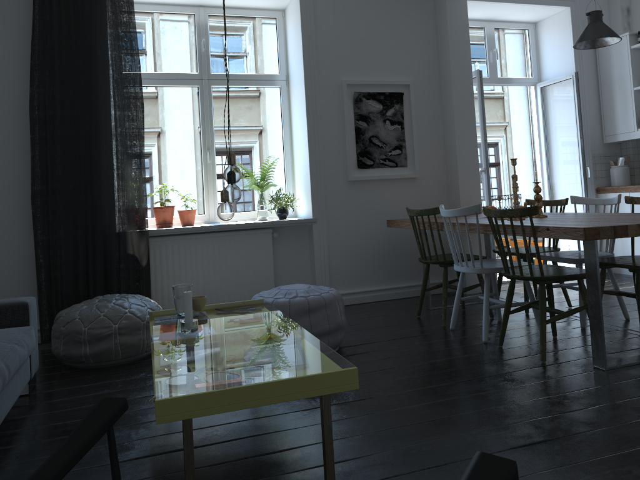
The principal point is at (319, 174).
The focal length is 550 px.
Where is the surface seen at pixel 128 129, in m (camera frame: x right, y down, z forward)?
(-1.45, -0.34, 4.18)

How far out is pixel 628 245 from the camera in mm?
5333

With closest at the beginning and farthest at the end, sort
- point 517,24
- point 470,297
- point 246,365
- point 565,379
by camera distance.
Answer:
point 565,379, point 470,297, point 517,24, point 246,365

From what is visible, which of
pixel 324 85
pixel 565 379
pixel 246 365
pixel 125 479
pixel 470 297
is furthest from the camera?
pixel 246 365

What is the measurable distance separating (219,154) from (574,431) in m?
3.66

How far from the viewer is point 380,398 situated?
252 cm

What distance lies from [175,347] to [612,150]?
6.52 m

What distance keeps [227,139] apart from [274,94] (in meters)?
0.62

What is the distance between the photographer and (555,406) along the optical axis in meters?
2.31

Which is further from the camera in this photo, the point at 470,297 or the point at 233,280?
the point at 233,280

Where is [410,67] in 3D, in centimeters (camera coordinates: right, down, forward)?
(84, -99, 510)

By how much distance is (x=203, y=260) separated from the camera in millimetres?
4438

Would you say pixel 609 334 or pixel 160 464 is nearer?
pixel 160 464

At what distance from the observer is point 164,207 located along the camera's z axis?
4500 millimetres

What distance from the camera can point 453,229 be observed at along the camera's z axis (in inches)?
146

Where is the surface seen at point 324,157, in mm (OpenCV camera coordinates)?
(35, -144, 4787)

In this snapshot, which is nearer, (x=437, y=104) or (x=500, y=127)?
(x=437, y=104)

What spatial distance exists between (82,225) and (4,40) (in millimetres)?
1490

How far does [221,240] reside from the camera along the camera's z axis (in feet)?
14.7

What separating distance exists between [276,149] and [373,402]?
304 cm

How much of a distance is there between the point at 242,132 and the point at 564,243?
42.4 ft

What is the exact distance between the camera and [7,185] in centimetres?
402

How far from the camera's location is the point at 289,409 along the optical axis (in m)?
2.45
